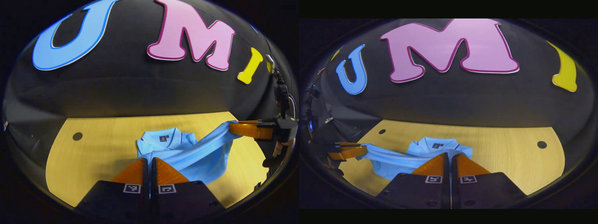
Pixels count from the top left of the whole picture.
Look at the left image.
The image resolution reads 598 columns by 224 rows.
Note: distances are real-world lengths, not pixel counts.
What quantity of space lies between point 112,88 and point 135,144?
0.238 m

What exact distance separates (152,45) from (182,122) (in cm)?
39.8

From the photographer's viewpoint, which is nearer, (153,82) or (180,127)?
(153,82)

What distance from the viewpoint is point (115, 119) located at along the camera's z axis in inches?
18.24

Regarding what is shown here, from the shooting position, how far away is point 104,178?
226mm

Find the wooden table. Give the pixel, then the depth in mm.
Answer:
(99, 149), 316 mm

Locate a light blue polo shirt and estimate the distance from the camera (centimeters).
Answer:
(198, 155), 14.1 centimeters

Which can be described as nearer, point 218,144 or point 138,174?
point 138,174

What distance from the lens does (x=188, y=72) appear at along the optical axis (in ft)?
0.960

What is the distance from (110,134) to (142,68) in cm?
30.5

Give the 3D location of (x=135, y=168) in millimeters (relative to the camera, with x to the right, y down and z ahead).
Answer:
(-17, 74, 98)

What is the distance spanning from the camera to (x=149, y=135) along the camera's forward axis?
40.0 cm

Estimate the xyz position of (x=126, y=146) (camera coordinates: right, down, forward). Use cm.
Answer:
(-8.7, 14.3, 34.2)

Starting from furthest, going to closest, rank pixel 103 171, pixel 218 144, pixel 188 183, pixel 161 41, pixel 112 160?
pixel 112 160, pixel 103 171, pixel 161 41, pixel 218 144, pixel 188 183

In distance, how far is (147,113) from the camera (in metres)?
0.455

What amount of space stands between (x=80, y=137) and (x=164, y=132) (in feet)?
1.216

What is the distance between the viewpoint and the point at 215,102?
0.447 m

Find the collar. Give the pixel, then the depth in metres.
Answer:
(170, 138), 0.396 metres

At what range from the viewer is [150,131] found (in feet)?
1.346

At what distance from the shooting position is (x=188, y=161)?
13.8 cm
